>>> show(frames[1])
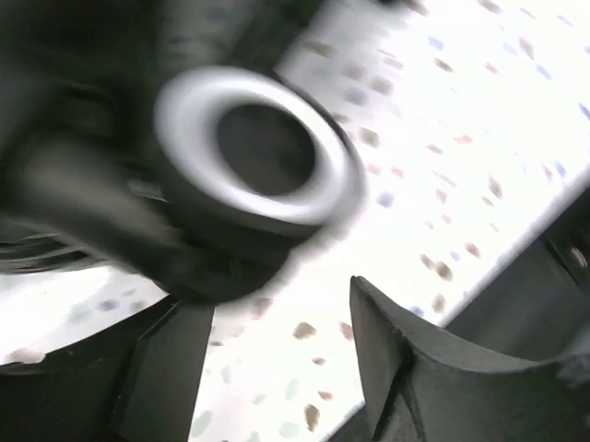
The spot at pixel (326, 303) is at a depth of 30.7 centimeters.
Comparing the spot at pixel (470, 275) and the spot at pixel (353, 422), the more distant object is the spot at pixel (470, 275).
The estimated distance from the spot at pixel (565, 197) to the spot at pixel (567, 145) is 6.3 centimeters.
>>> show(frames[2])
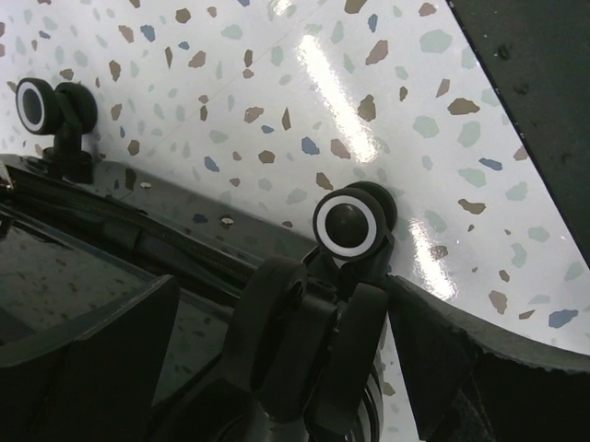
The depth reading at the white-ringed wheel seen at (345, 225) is 26.2 centimeters.
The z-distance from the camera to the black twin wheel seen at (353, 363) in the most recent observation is 12.7 centimeters.
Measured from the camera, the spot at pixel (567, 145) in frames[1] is 40.9 centimeters away.
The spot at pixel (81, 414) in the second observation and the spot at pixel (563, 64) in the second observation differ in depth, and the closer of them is the spot at pixel (81, 414) in the second observation.
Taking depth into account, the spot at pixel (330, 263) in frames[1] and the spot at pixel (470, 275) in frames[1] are 14.5 centimeters apart.
